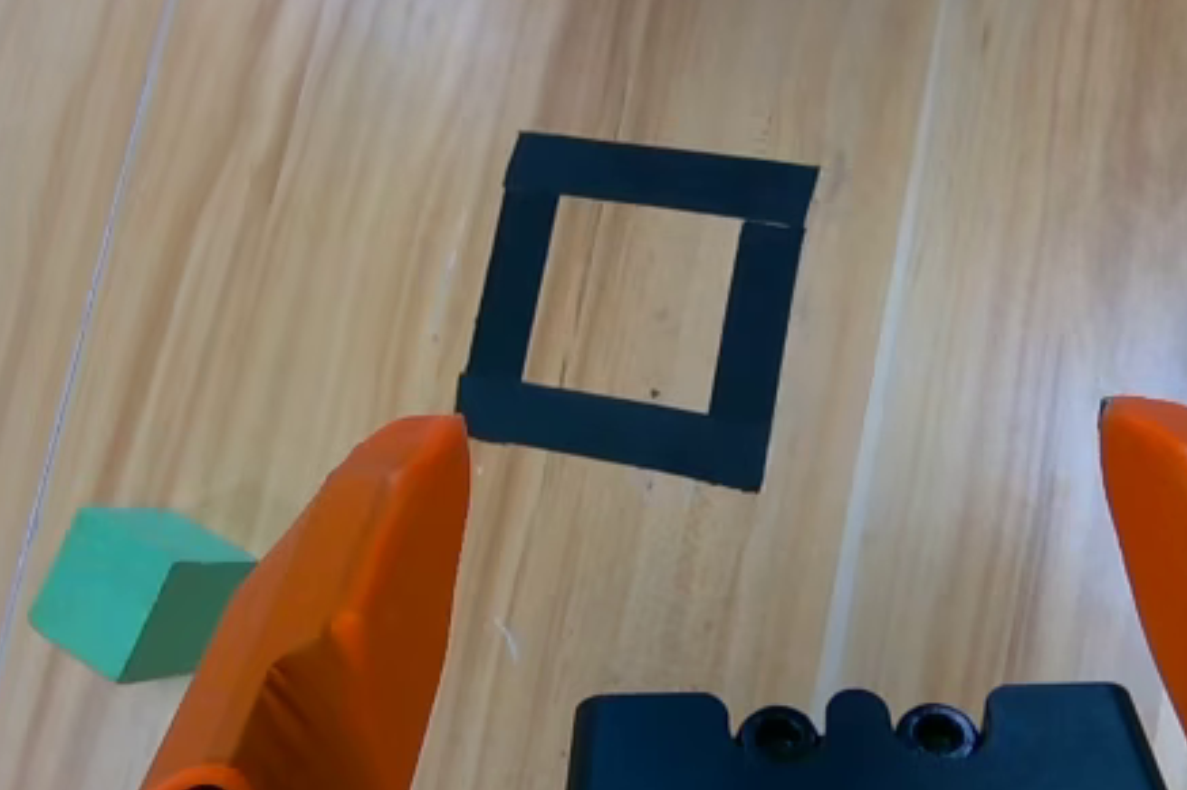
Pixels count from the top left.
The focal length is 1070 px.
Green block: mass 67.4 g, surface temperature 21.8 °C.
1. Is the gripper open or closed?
It is open.
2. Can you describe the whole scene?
A gripper with two orange fingers and a black body is held above a light wooden surface. A square outline that looks like black tape is on the surface ahead of it. A green block sits at the lower left, partly hidden behind the left finger.
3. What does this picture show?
It shows an orange-fingered gripper over a wooden surface with a black square outline and a green block on it.
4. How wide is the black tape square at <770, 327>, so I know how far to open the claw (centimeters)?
10.0 centimetres
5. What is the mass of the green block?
The green block has a mass of 67.4 g.
